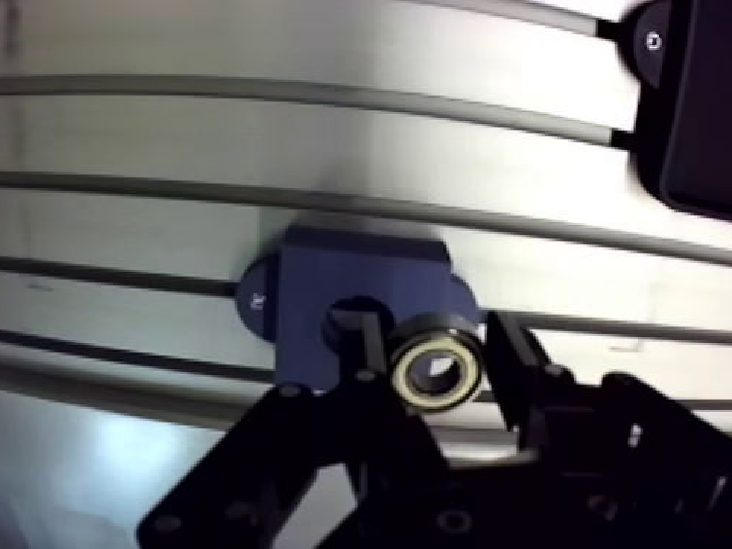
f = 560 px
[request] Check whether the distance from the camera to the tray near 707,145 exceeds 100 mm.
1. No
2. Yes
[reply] 2. Yes
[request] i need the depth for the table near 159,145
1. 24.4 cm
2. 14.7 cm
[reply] 1. 24.4 cm
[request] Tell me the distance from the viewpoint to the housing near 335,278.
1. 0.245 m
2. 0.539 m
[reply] 1. 0.245 m
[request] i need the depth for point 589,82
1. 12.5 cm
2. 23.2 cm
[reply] 2. 23.2 cm
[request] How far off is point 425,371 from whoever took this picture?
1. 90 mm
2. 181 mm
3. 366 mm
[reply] 2. 181 mm
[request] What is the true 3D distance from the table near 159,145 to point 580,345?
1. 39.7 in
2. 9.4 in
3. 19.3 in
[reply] 2. 9.4 in
